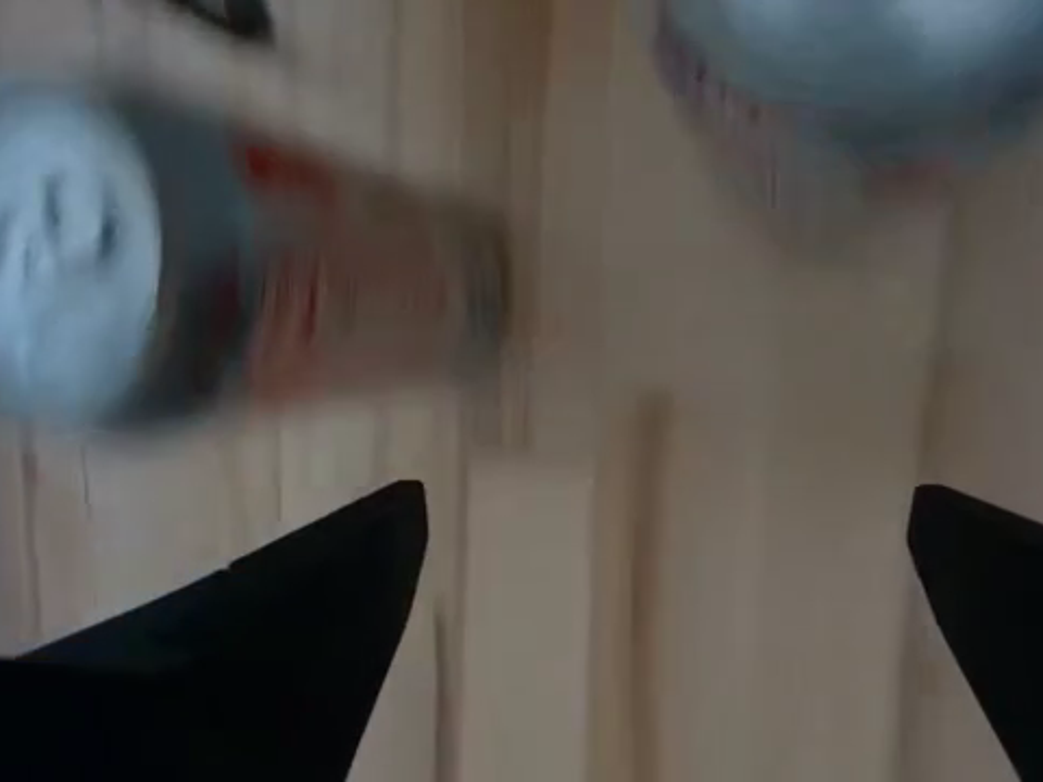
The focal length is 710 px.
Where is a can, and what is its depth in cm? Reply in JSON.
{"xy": [168, 270], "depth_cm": 10.4}
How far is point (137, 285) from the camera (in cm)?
10.4
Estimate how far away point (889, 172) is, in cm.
19.0
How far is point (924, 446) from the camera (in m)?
0.195
